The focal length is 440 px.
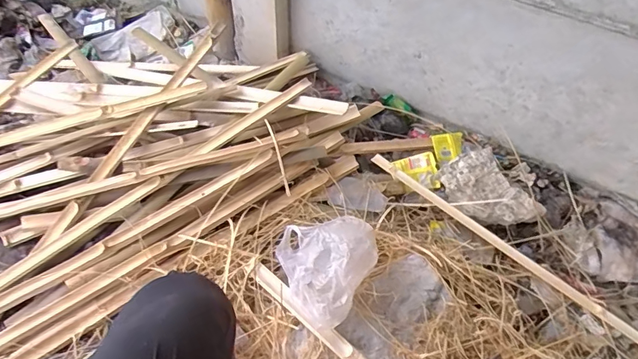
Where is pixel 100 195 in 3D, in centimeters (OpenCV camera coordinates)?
(-49.6, 3.5, 99.0)

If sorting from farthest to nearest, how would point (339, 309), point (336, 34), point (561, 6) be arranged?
1. point (336, 34)
2. point (561, 6)
3. point (339, 309)

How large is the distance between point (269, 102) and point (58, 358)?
2.328 ft

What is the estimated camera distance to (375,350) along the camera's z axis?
81.5 cm

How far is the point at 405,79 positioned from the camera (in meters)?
1.21

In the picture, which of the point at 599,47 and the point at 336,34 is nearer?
the point at 599,47

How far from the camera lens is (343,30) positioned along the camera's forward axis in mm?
1228

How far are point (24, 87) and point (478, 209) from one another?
1.16 m

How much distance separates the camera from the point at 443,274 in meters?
0.91

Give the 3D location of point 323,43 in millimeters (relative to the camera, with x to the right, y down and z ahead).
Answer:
(12, -397, 1275)

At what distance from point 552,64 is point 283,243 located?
724 mm

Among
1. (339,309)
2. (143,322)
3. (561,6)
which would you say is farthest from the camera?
(561,6)

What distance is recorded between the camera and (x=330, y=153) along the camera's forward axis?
1115mm

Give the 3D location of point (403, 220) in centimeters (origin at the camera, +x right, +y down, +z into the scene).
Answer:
(20.6, 9.9, 106.8)

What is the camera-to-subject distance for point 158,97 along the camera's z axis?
1.09m

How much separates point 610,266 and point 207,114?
103.5 centimetres

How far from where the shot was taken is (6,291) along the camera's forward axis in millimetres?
892

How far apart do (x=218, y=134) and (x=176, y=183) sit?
0.17m

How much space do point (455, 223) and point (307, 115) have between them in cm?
46.2

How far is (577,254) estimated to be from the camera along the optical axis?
1006 mm

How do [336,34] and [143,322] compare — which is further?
[336,34]

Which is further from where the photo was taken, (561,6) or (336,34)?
(336,34)

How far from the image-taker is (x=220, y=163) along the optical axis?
1027 millimetres
